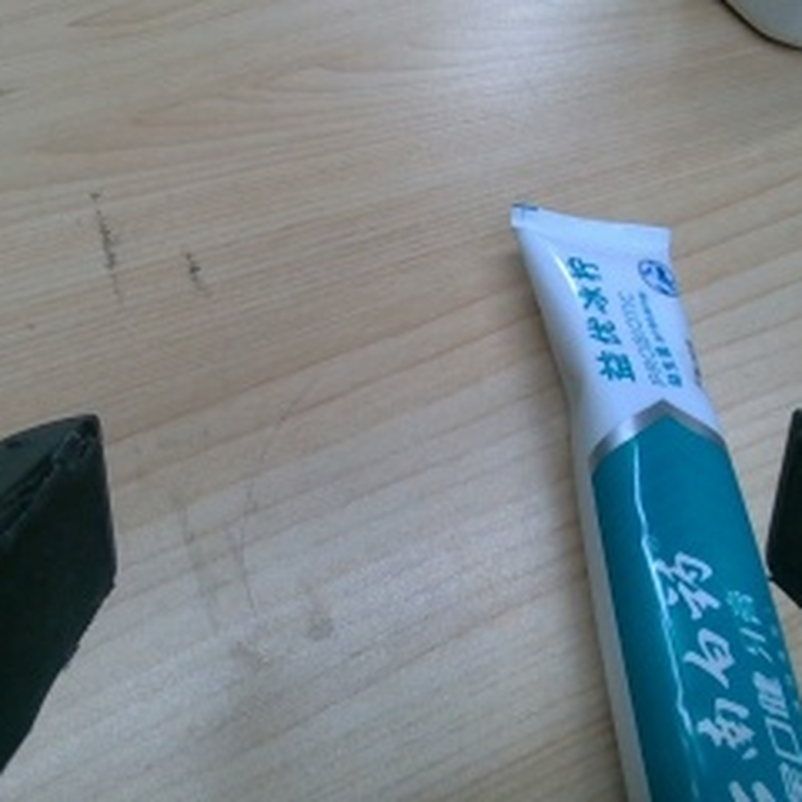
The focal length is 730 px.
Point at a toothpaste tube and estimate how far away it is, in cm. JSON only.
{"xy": [706, 703], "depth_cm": 12.5}
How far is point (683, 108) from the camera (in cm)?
22.8
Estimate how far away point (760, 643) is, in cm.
13.2
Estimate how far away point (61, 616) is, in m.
0.080
